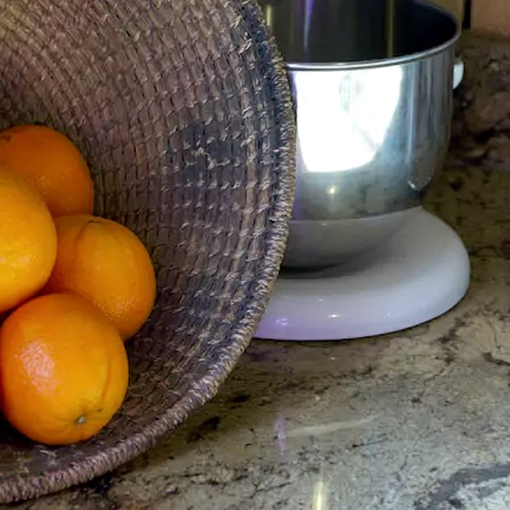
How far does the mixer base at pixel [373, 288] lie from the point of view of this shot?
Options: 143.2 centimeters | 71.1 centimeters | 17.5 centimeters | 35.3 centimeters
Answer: 143.2 centimeters
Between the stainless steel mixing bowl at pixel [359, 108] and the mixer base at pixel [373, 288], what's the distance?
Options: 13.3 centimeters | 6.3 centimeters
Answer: 13.3 centimeters
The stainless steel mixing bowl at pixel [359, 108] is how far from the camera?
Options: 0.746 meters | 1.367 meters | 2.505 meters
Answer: 1.367 meters
